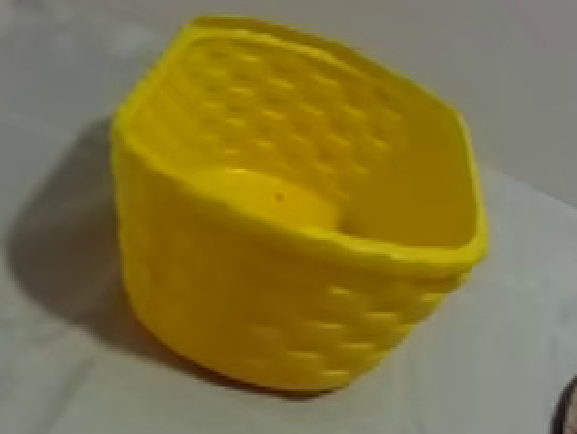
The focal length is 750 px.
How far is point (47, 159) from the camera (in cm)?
50.5
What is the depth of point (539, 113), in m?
0.669
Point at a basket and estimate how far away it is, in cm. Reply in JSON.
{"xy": [299, 190], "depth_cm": 53.5}
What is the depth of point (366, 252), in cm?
31.2
